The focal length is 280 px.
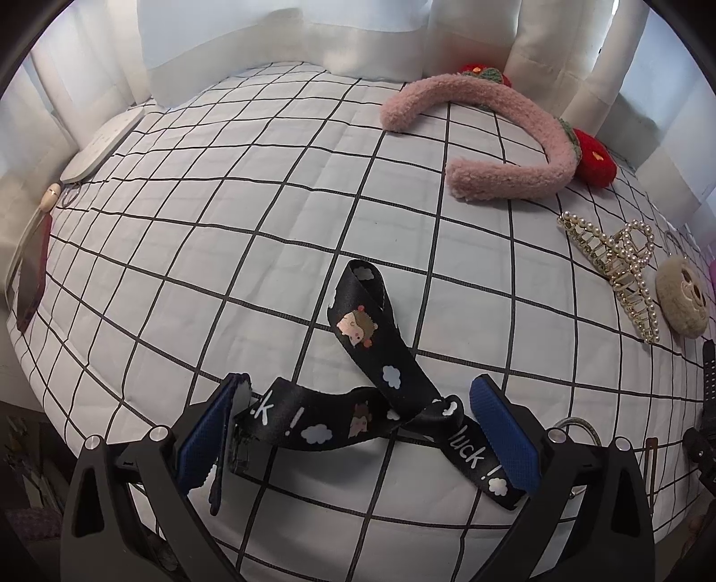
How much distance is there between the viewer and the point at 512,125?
0.634 ft

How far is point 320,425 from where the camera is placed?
0.085m

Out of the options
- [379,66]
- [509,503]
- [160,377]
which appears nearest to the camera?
[509,503]

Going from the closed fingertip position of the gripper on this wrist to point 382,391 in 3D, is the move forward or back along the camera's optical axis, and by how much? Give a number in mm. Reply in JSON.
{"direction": "back", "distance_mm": 34}

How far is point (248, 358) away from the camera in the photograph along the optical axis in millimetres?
116

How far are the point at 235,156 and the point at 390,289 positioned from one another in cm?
15.2

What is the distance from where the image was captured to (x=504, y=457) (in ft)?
0.234

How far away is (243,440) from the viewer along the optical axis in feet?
0.319

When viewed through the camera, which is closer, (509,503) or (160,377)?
(509,503)

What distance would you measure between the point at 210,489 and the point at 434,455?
0.333ft

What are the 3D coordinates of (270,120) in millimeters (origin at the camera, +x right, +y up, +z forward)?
(-74, 150, 186)

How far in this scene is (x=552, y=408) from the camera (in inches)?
4.11

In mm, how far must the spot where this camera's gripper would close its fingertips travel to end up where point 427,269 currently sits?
61

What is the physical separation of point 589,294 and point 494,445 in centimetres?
12.1

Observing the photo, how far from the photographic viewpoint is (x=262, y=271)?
132mm

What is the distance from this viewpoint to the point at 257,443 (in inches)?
3.99

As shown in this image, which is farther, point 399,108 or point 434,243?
point 399,108

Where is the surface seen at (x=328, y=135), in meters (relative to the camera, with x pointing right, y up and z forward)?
(-0.022, 0.120, 0.174)

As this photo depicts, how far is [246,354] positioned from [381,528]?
0.099 meters

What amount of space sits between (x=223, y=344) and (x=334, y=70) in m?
0.291

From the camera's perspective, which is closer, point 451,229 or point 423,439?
point 423,439

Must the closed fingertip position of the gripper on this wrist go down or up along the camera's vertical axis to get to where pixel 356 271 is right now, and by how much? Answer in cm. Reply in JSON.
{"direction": "up", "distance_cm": 4.6}

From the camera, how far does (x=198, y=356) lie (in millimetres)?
115

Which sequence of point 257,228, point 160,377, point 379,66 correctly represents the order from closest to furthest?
1. point 160,377
2. point 257,228
3. point 379,66

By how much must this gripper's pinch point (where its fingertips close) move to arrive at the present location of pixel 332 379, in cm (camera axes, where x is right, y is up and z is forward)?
(-1.1, 0.0, -1.7)

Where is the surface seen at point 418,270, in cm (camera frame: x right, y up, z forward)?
(3.0, 1.4, 13.3)

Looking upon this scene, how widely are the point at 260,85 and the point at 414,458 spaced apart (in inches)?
13.79
